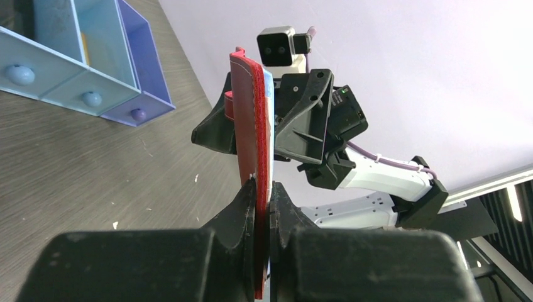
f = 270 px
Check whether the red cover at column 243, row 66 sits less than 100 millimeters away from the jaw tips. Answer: yep
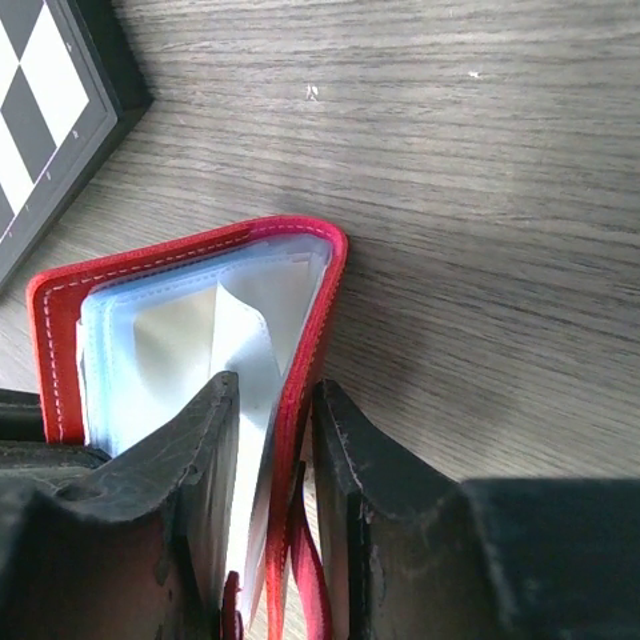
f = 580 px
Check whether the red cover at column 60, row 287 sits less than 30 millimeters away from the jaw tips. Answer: nope
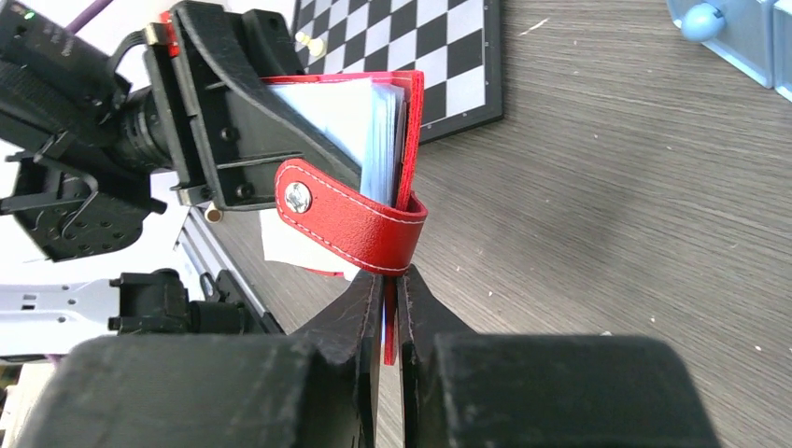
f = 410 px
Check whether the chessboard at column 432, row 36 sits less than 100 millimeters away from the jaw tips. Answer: nope
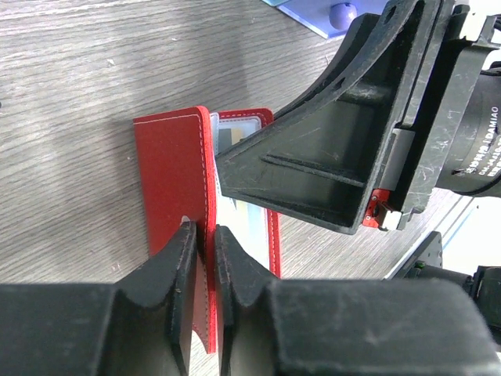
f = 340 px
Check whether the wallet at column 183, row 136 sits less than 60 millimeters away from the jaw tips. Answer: yep
